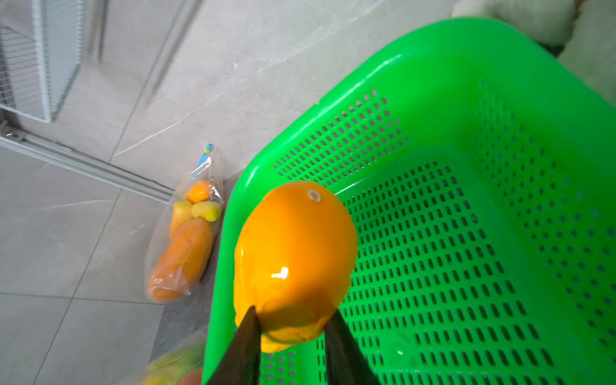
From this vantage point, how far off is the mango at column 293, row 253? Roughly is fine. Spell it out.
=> Eight centimetres
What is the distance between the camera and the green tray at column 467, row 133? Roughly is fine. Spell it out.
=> Seventeen centimetres
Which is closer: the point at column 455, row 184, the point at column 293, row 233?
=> The point at column 293, row 233
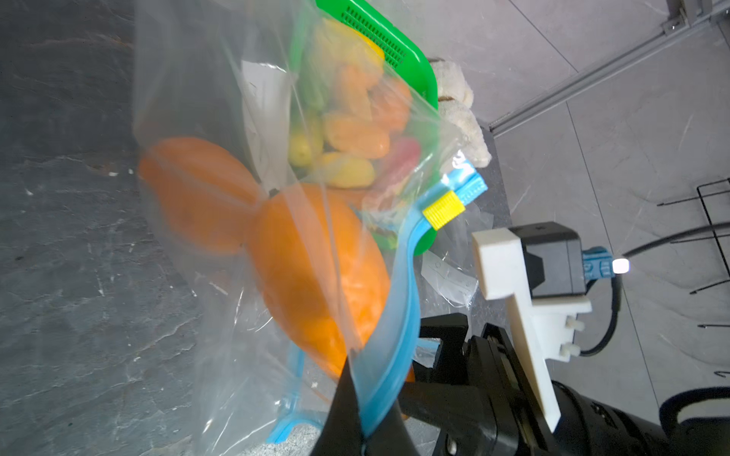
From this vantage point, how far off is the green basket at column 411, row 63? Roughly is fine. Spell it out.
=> Forty-eight centimetres
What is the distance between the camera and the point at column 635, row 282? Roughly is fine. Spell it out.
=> Fifty-eight centimetres
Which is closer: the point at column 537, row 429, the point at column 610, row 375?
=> The point at column 537, row 429
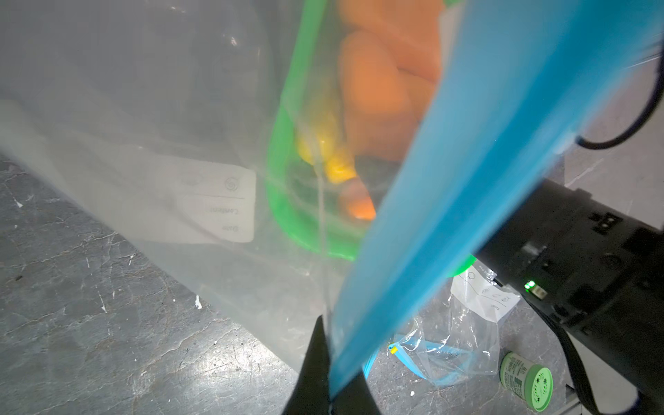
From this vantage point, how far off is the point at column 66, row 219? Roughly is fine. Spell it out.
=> Twenty centimetres
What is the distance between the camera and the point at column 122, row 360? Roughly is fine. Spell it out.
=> Twenty-one centimetres
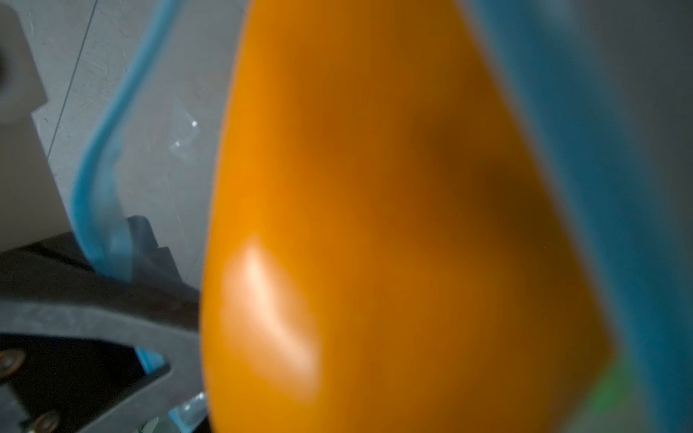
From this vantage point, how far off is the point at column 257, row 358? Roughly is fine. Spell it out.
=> Five centimetres
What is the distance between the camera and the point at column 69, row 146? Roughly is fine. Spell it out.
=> Thirty-six centimetres
